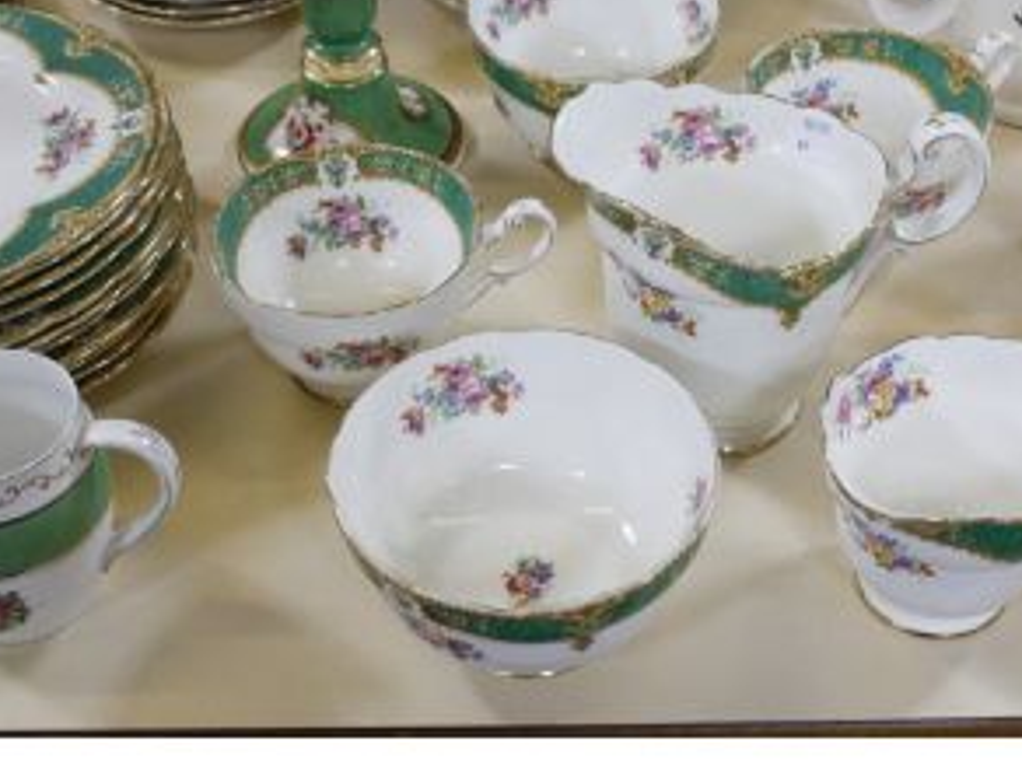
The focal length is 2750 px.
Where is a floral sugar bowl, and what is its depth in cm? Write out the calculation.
Pixel: (523, 494)
Opposite edges: (334, 498), (715, 491)
Apparent size = √((715 - 334)² + (498 - 491)²) = 381 px
Physical size ≈ 12.8 cm
Depth = focal length × physical size / apparent size = 2750 × 12.8 / 381 = 92.4 cm
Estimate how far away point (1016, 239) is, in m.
1.046
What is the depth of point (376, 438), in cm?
91.8
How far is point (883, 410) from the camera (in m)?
0.943
